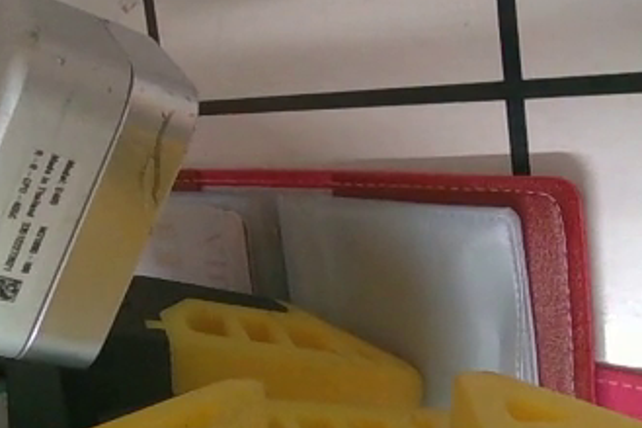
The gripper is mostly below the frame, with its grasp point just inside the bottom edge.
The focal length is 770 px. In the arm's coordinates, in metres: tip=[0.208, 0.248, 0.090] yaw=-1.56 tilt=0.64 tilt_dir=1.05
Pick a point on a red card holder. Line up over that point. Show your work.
Red card holder: pixel (547, 204)
Spot straight below the gripper: (559, 250)
Offset right in the picture ≈ -0.003 m
Offset up in the picture ≈ 0.009 m
Picture right, in the arm's axes = (cos(yaw), sin(yaw)) = (cos(-1.56), sin(-1.56)) = (0.011, -1.000)
Picture up, in the arm's axes = (-sin(yaw), cos(yaw)) = (1.000, 0.011)
Move = offset right × picture right + offset up × picture up = -0.003 × (0.011, -1.000) + 0.009 × (1.000, 0.011) = (0.009, 0.003) m
Target = tip + move = (0.208, 0.248) + (0.009, 0.003) = (0.217, 0.251) m
Distance to move = √(0.009² + 0.003²) = 0.009 m
Lined up to begin with (within 0.02 m)? 0.009 < 0.02, so yes
